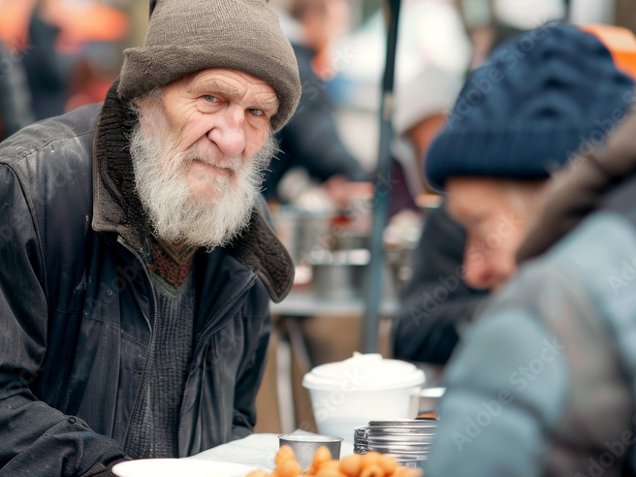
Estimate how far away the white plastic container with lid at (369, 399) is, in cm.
238.9
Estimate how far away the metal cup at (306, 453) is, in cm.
207.0
